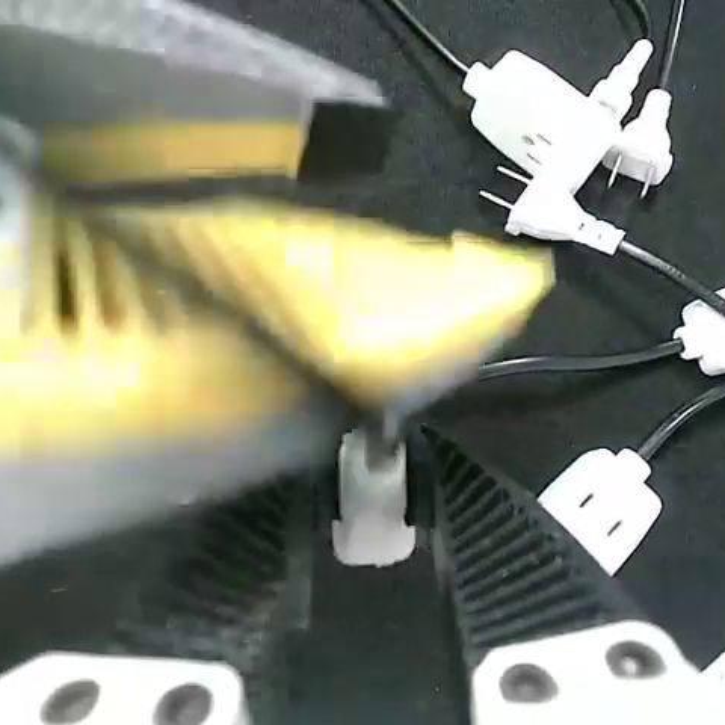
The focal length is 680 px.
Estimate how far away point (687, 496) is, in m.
0.241
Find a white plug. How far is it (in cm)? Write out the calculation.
Position in the image: (372, 515)
Edge pixels: (339, 498), (407, 498)
Apparent size = 407 - 339 = 68 px
Actual size ≈ 1.2 cm
Depth = focal length * actual size / apparent size = 680 * 1.2 / 68 = 12.0 cm
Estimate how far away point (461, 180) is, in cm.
25.8
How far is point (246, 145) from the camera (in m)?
0.105
